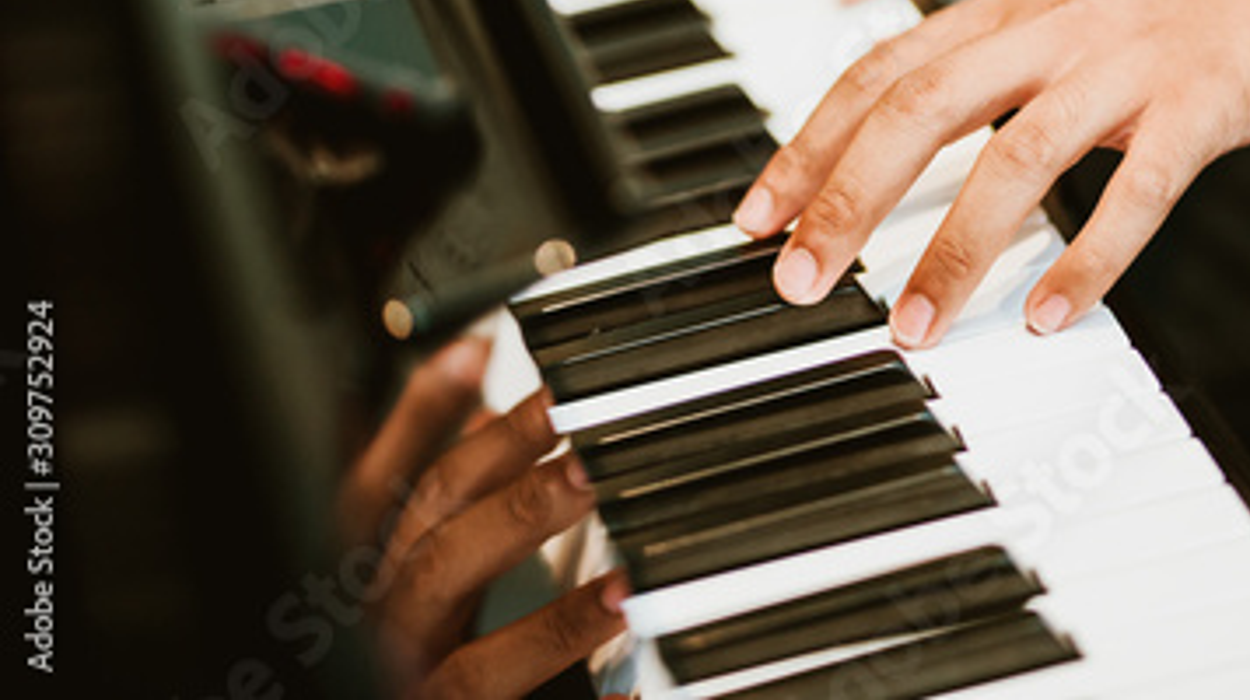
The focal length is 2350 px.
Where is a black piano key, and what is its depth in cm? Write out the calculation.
Position in the image: (856, 614)
Opposite edges: (663, 659), (1027, 575)
Size in the image = sqrt((1027 - 663)^2 + (659 - 575)^2) = 374 px
True size ≈ 8.5 cm
Depth = focal length * true size / size in the image = 2350 * 8.5 / 374 = 53.4 cm
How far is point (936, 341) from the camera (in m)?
0.595
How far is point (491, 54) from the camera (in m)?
0.631
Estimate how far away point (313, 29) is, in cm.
60.2
